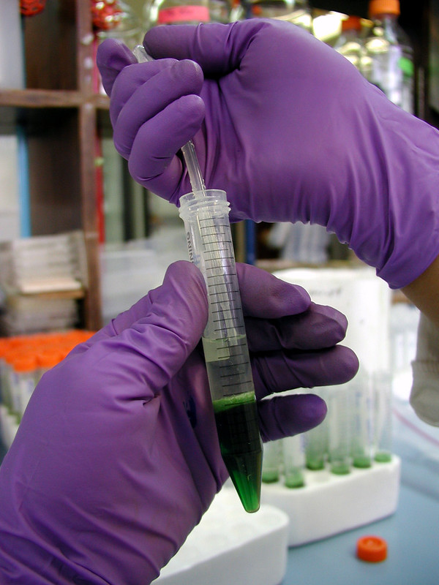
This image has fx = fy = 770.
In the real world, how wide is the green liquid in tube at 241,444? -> I'd put it at 1.5 centimeters.
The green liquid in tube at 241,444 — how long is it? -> It comes to about 4.3 centimeters.
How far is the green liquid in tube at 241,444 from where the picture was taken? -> That's 28.2 centimeters.
